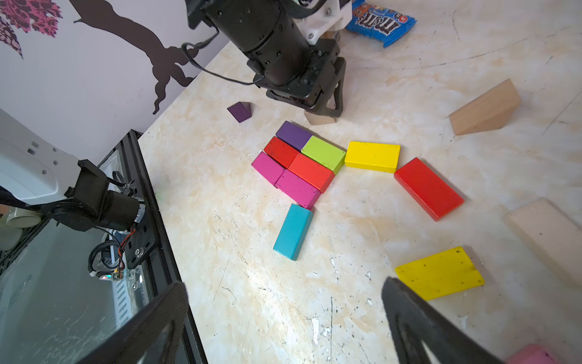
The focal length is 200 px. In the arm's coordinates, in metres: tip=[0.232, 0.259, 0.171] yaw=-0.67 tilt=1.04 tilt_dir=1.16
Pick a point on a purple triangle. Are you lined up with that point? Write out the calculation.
Purple triangle: pixel (239, 110)
Going straight down, the gripper lands at: (343, 298)
Offset right in the picture ~ -0.150 m
Offset up in the picture ~ 0.291 m
Picture right, in the arm's axes = (cos(yaw), sin(yaw)) = (cos(-0.67), sin(-0.67)) = (0.784, -0.621)
Picture up, in the arm's axes = (-sin(yaw), cos(yaw)) = (0.621, 0.784)
Move = offset right * picture right + offset up * picture up = -0.150 * (0.784, -0.621) + 0.291 * (0.621, 0.784) = (0.063, 0.321) m
Target = tip + move = (0.232, 0.259) + (0.063, 0.321) = (0.295, 0.580) m
Distance to move = sqrt(0.063**2 + 0.321**2) = 0.327 m
Lined up (within 0.02 m)? 0.327 >= 0.02, so no
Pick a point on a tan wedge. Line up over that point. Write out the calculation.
Tan wedge: pixel (484, 108)
Going straight down, the gripper lands at: (343, 298)
Offset right in the picture ~ 0.175 m
Offset up in the picture ~ 0.163 m
Picture right, in the arm's axes = (cos(yaw), sin(yaw)) = (cos(-0.67), sin(-0.67)) = (0.784, -0.621)
Picture up, in the arm's axes = (-sin(yaw), cos(yaw)) = (0.621, 0.784)
Move = offset right * picture right + offset up * picture up = 0.175 * (0.784, -0.621) + 0.163 * (0.621, 0.784) = (0.238, 0.019) m
Target = tip + move = (0.232, 0.259) + (0.238, 0.019) = (0.470, 0.278) m
Distance to move = sqrt(0.238**2 + 0.019**2) = 0.239 m
Already lined up (within 0.02 m)? 0.239 >= 0.02, so no
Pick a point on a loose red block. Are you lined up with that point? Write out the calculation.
Loose red block: pixel (429, 188)
Going straight down, the gripper lands at: (343, 298)
Offset right in the picture ~ 0.105 m
Offset up in the picture ~ 0.095 m
Picture right, in the arm's axes = (cos(yaw), sin(yaw)) = (cos(-0.67), sin(-0.67)) = (0.784, -0.621)
Picture up, in the arm's axes = (-sin(yaw), cos(yaw)) = (0.621, 0.784)
Move = offset right * picture right + offset up * picture up = 0.105 * (0.784, -0.621) + 0.095 * (0.621, 0.784) = (0.141, 0.009) m
Target = tip + move = (0.232, 0.259) + (0.141, 0.009) = (0.373, 0.268) m
Distance to move = sqrt(0.141**2 + 0.009**2) = 0.141 m
Lined up (within 0.02 m)? 0.141 >= 0.02, so no
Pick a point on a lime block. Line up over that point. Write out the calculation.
Lime block: pixel (323, 154)
Going straight down, the gripper lands at: (343, 298)
Offset right in the picture ~ -0.002 m
Offset up in the picture ~ 0.165 m
Picture right, in the arm's axes = (cos(yaw), sin(yaw)) = (cos(-0.67), sin(-0.67)) = (0.784, -0.621)
Picture up, in the arm's axes = (-sin(yaw), cos(yaw)) = (0.621, 0.784)
Move = offset right * picture right + offset up * picture up = -0.002 * (0.784, -0.621) + 0.165 * (0.621, 0.784) = (0.101, 0.131) m
Target = tip + move = (0.232, 0.259) + (0.101, 0.131) = (0.333, 0.390) m
Distance to move = sqrt(0.101**2 + 0.131**2) = 0.165 m
Already lined up (within 0.02 m)? 0.165 >= 0.02, so no
